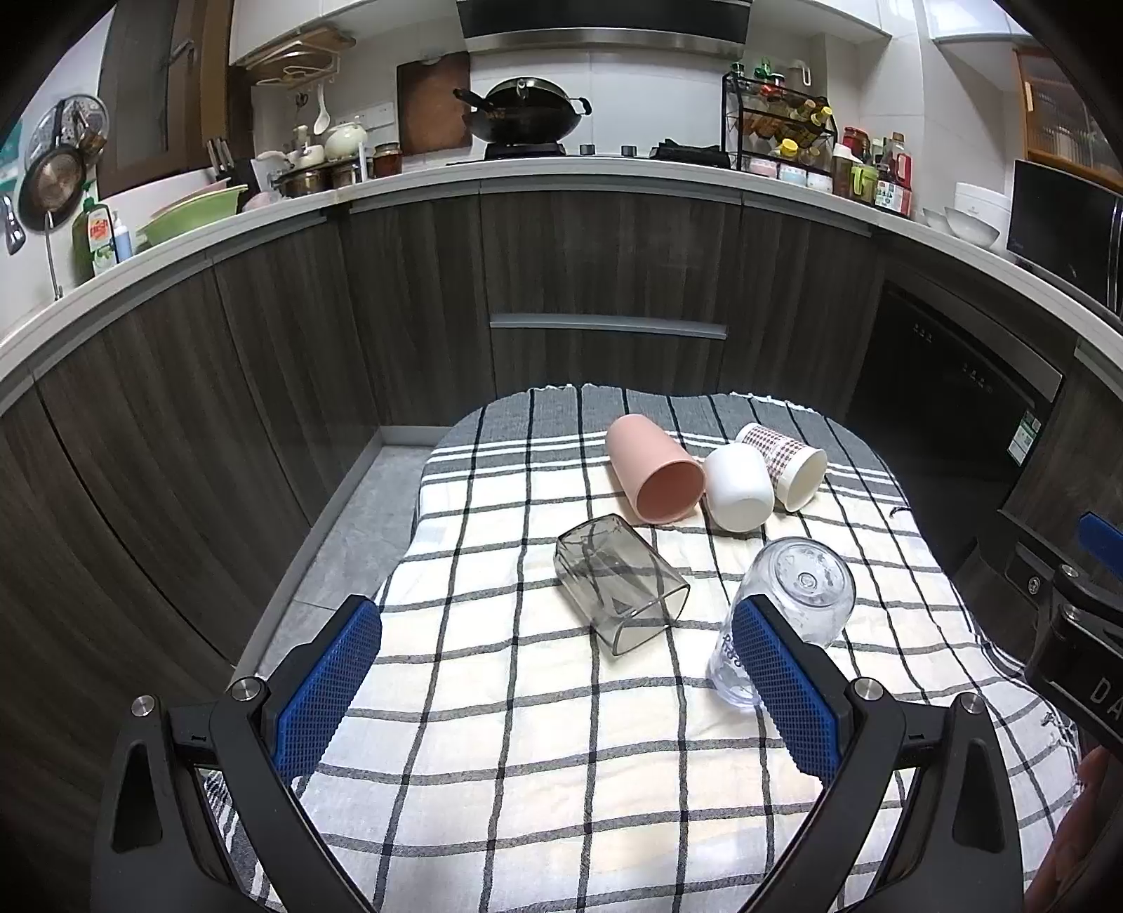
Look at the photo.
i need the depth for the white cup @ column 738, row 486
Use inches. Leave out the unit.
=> 14.4
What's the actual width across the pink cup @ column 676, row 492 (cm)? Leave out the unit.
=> 6.7
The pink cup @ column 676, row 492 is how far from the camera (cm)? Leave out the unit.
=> 41.0
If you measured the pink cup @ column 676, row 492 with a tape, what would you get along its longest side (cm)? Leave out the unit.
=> 11.7
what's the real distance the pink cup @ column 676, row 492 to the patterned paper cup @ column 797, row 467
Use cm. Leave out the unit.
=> 12.6
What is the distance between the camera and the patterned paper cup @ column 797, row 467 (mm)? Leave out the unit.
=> 374
